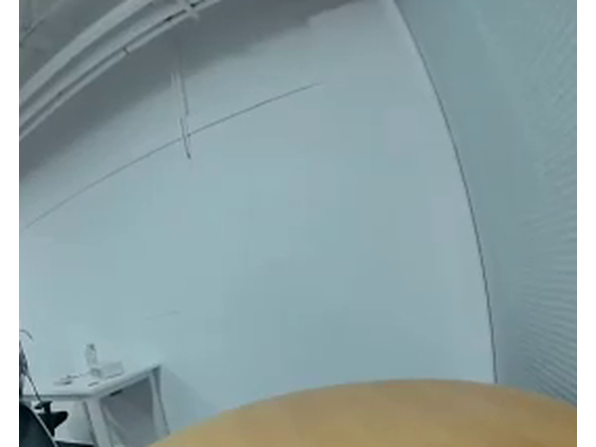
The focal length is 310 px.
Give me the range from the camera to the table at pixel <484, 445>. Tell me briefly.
Close to 0.42 m.
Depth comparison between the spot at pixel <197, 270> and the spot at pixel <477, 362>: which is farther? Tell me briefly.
The spot at pixel <197, 270>.
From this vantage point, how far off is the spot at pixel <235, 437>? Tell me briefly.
That's 0.62 m.
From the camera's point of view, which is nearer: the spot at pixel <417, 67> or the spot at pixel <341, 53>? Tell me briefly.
The spot at pixel <417, 67> is the nearer one.
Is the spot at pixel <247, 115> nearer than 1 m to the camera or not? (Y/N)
N
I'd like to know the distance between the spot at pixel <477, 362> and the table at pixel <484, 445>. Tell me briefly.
That's roughly 1.16 m.
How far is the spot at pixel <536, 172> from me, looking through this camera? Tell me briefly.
The depth is 0.73 m.
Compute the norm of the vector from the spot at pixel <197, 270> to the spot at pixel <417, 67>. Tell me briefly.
roughly 1.63 m
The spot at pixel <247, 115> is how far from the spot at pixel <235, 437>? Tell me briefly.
It's about 1.78 m.
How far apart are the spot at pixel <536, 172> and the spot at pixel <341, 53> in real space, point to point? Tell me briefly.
approx 1.46 m
